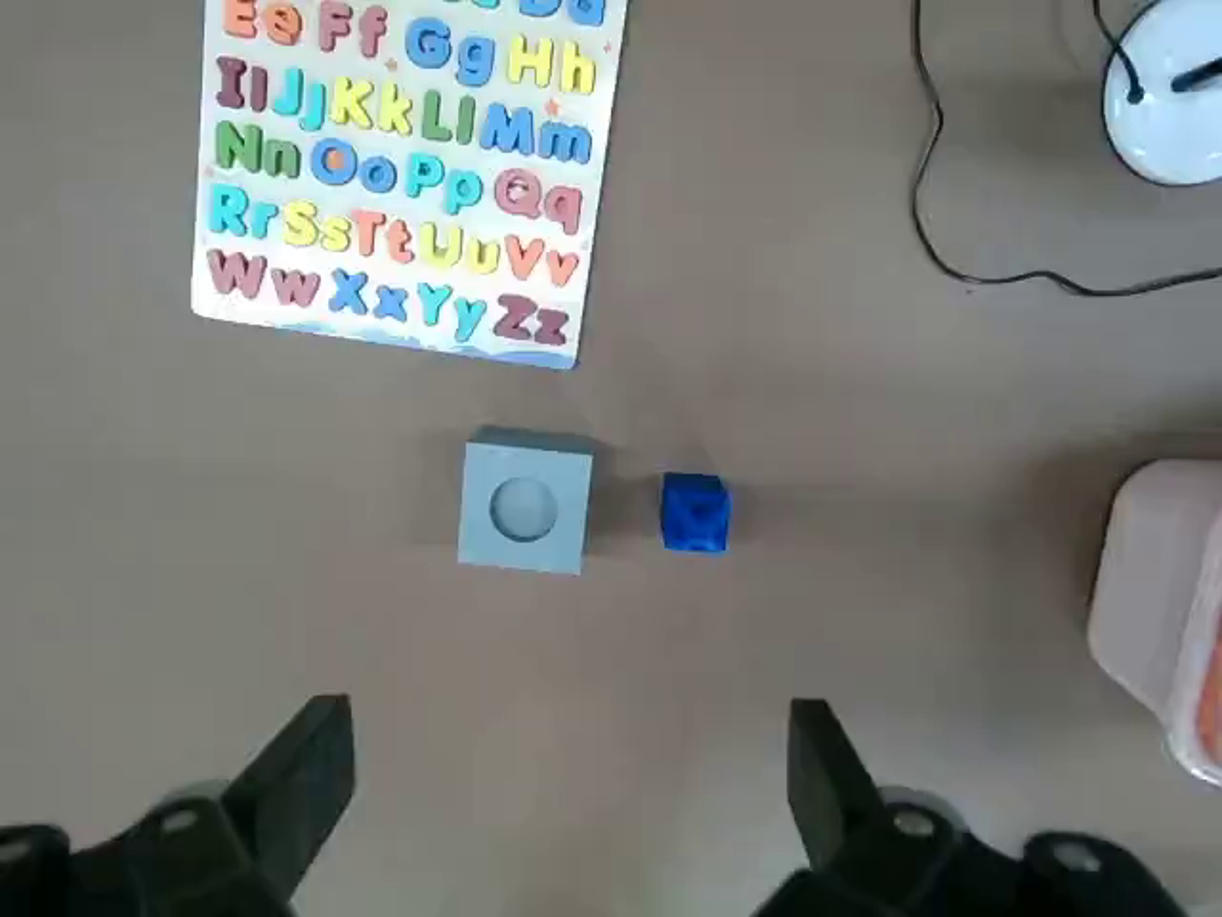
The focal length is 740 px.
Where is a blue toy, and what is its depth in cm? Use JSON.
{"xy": [694, 516], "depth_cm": 54.0}
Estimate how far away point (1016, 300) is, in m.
0.589
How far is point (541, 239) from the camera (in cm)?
56.3
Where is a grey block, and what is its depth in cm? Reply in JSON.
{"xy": [526, 507], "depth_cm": 54.2}
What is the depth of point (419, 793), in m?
0.667
